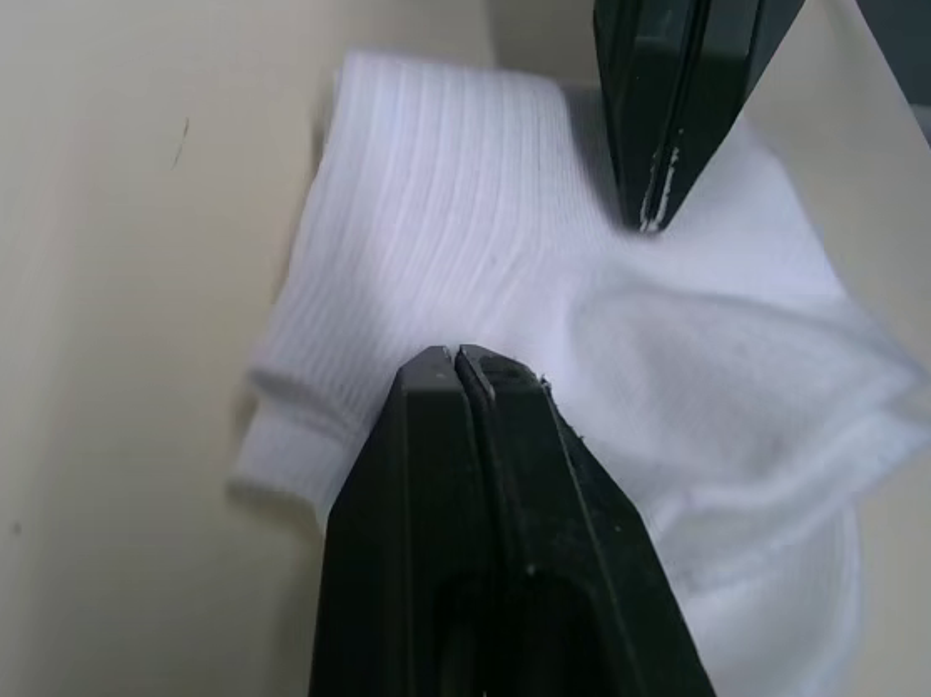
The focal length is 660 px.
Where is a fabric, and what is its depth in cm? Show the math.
Pixel: (706, 353)
Edges: (292, 254), (890, 468)
Size in the image = √((890 − 292)² + (468 − 254)²) = 635 px
Actual size ≈ 9.3 cm
Distance from the camera = focal length × actual size ÷ size in the image = 660 × 9.3 ÷ 635 = 9.7 cm
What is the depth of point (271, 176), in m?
0.133
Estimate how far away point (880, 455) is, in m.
0.094
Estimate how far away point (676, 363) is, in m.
0.102
